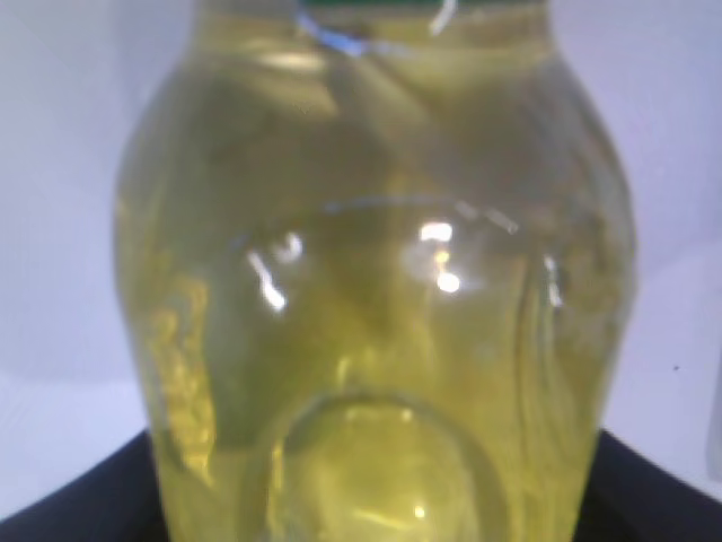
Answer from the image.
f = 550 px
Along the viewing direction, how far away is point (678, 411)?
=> 13.8 cm.
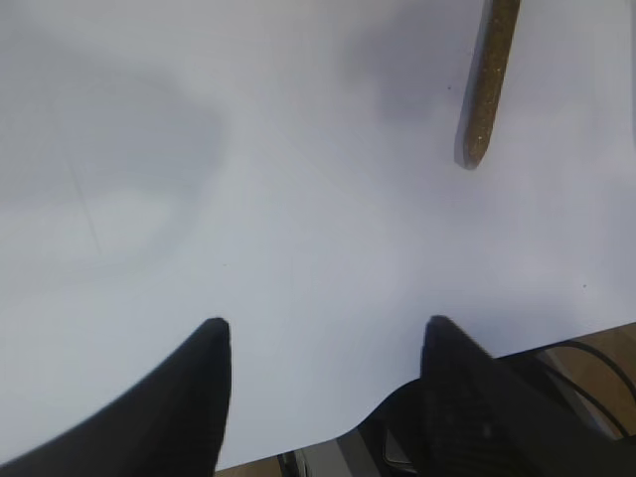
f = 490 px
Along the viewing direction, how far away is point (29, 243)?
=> 25.5 cm.
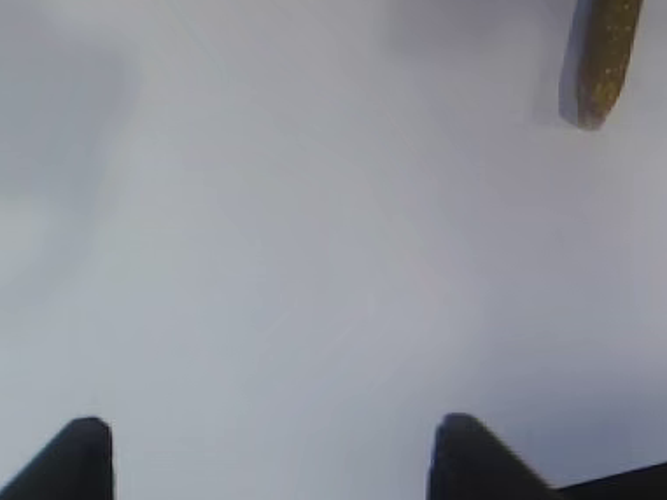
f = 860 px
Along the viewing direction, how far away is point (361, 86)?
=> 27.1 cm.
